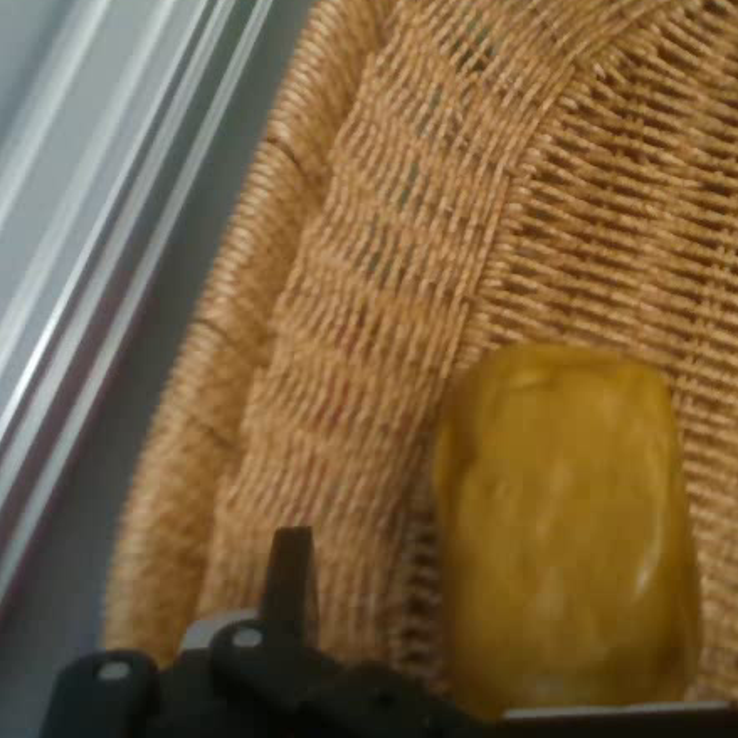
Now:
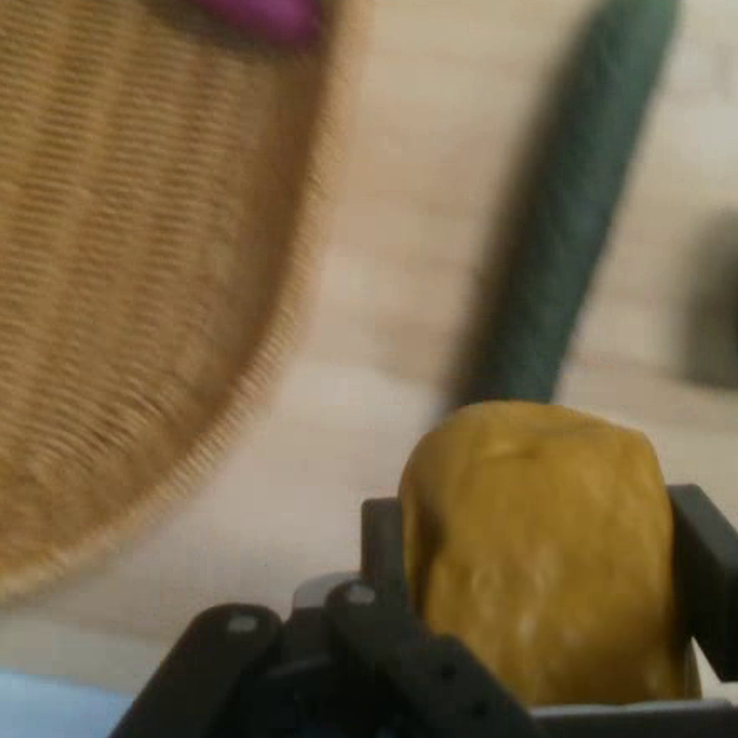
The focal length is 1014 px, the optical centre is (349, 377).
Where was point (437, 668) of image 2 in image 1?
on the gripper
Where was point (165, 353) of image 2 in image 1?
out of view
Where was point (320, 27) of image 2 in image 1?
out of view
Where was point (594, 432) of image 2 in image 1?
moved
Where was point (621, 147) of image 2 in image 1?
out of view
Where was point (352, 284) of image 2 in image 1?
out of view
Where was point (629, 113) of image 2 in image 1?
out of view
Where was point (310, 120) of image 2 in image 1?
out of view
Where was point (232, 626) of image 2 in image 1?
on the gripper
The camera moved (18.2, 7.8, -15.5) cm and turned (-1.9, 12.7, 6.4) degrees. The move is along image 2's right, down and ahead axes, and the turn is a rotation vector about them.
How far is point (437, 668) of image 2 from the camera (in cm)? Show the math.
In image 1: it moves with the camera, so can't triangulate
Depth: about 11.1 cm
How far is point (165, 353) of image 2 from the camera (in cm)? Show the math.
In image 1: out of view, so can't triangulate
Depth: about 40.7 cm
